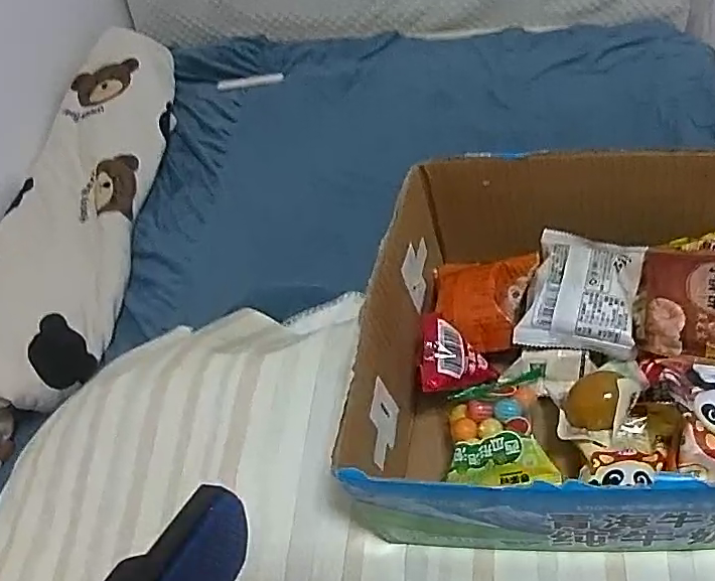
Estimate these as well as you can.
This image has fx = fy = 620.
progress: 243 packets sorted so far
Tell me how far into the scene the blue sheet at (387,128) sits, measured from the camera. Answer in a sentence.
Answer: The camera depth at the blue sheet at (387,128) is 1.182 m.
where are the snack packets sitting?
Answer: They're inside the open cardboard box.
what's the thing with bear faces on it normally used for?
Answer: Resting your head on
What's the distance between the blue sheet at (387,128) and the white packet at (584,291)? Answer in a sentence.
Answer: The Euclidean distance from the blue sheet at (387,128) to the white packet at (584,291) measures 0.874 m.
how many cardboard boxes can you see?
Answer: There is one cardboard box.
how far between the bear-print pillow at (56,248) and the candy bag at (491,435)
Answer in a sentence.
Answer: From the bear-print pillow at (56,248) to the candy bag at (491,435) it is 0.906 m.
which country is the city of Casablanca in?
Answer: Casablanca is in Morocco.
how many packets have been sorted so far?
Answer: 243 packets have been sorted so far.
